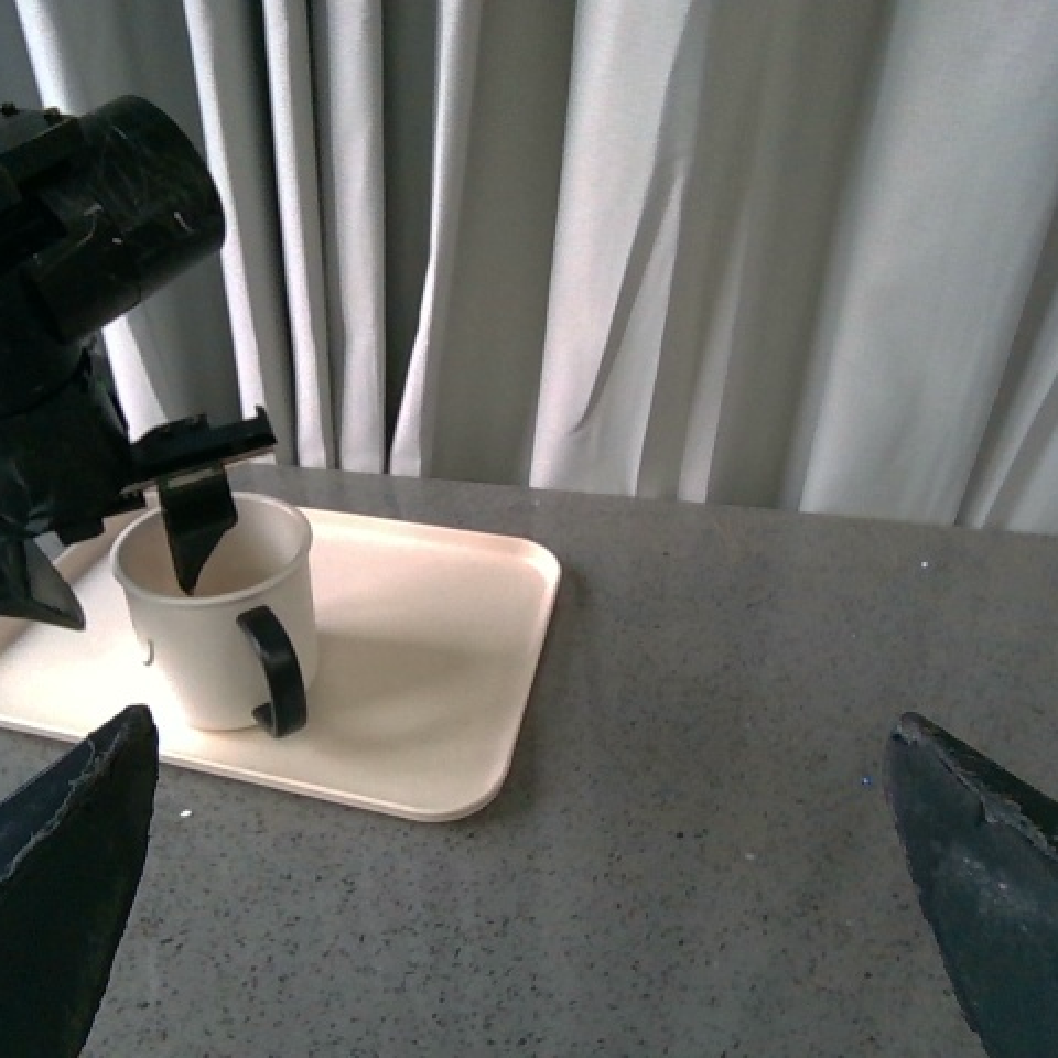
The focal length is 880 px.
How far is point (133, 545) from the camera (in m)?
0.419
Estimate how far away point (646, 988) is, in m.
0.324
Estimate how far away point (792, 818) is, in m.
0.389
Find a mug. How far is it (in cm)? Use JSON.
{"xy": [232, 644], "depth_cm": 39.2}
